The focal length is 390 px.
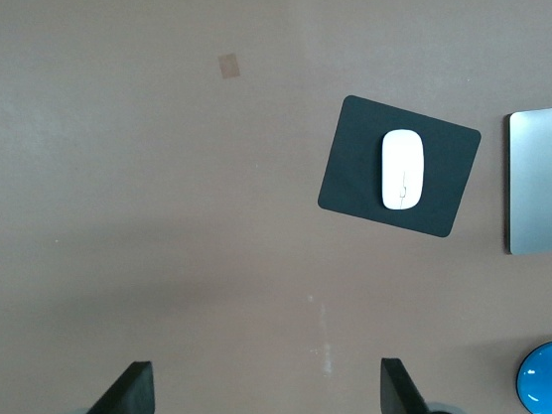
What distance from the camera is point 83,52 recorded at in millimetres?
525

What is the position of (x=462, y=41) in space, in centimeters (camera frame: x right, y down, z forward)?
(25.8, -23.0, 52.7)

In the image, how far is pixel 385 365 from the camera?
135mm

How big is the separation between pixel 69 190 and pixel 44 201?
0.128 feet

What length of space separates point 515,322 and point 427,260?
188 millimetres

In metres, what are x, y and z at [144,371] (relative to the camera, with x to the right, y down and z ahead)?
(-0.049, 0.061, 0.142)

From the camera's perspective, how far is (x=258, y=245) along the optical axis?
1.864ft

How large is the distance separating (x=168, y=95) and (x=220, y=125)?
80mm

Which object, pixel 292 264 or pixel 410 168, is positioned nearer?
pixel 410 168

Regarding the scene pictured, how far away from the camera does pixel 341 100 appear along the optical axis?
1.767 ft

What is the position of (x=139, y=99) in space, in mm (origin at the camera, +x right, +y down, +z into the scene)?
(-185, -145, 535)

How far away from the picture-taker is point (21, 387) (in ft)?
1.97

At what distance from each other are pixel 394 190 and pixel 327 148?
0.371 ft

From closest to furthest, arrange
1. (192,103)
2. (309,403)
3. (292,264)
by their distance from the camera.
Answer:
1. (192,103)
2. (292,264)
3. (309,403)

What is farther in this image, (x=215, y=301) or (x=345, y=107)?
(x=215, y=301)

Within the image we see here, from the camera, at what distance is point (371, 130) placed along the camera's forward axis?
545 millimetres

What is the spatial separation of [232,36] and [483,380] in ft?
2.16

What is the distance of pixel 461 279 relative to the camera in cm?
58.1

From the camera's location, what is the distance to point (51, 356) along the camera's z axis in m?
0.59

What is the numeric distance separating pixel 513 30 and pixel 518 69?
52 mm

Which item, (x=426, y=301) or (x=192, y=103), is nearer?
(x=192, y=103)

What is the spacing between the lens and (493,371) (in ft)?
1.99

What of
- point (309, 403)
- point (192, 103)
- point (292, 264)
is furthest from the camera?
point (309, 403)
